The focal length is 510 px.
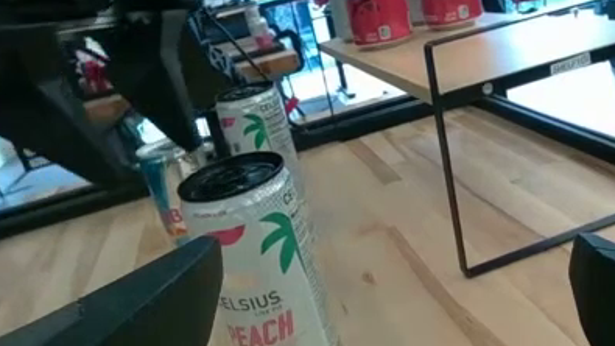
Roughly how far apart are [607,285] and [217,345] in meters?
0.336

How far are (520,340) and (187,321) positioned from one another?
28.0cm

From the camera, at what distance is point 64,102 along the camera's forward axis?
0.725 ft

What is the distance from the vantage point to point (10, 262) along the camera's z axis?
649mm

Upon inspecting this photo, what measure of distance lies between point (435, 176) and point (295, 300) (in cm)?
35.9

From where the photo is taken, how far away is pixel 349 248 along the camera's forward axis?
0.468 metres

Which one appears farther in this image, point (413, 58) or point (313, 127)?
point (313, 127)

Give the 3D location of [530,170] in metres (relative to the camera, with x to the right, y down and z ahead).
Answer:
(0.238, -0.003, 0.514)

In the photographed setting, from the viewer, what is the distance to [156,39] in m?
0.283

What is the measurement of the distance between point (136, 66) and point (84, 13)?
0.043 metres

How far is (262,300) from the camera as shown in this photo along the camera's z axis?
9.32 inches

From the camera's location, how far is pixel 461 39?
45.3 centimetres

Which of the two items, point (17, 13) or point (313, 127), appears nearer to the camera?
point (17, 13)

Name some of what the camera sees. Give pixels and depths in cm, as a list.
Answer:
- shelf (545, 47): 35.5 cm
- silver can (251, 125): 43.6 cm

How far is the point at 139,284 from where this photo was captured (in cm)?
8.0

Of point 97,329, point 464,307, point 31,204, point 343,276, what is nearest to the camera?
point 97,329

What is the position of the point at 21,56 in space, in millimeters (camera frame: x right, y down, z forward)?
(-111, -45, 205)

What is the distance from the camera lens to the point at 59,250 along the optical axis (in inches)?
25.34
